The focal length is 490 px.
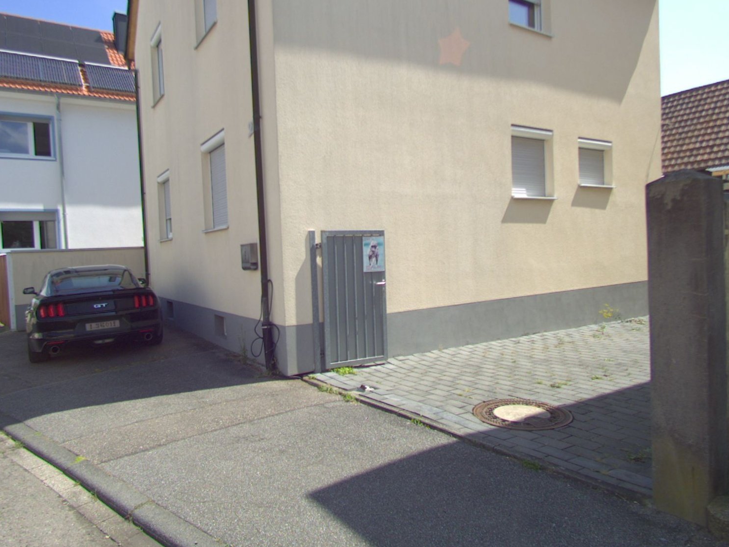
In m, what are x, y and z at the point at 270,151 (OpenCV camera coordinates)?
(-1.08, -1.36, 5.55)

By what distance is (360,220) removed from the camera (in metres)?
6.05

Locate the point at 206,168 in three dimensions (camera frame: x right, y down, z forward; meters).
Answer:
(-2.57, -1.66, 7.77)

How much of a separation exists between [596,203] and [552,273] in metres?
1.73

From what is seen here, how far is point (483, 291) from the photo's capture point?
24.2 ft

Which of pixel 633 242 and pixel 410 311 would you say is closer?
pixel 410 311

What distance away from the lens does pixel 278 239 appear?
5.50 metres

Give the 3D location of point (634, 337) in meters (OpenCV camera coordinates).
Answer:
(3.92, 0.91, 7.55)

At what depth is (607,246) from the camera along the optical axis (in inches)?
364

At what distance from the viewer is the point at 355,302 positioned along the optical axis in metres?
5.89

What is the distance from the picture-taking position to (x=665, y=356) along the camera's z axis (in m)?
6.22

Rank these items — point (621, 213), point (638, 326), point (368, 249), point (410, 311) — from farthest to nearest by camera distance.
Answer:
point (621, 213) → point (638, 326) → point (410, 311) → point (368, 249)

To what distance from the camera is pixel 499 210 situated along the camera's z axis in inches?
297

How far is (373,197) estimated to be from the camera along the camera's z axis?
615 cm

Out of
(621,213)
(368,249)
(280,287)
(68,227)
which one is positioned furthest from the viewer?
(68,227)

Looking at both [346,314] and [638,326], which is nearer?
[346,314]

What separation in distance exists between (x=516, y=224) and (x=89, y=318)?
20.9 ft

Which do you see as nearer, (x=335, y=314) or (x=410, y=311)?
(x=335, y=314)

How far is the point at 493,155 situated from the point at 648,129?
15.0ft

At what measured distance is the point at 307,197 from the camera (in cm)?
561

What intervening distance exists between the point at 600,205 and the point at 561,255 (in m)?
1.46

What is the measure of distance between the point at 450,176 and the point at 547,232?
7.43 feet

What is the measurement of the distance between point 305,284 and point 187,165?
4103 millimetres
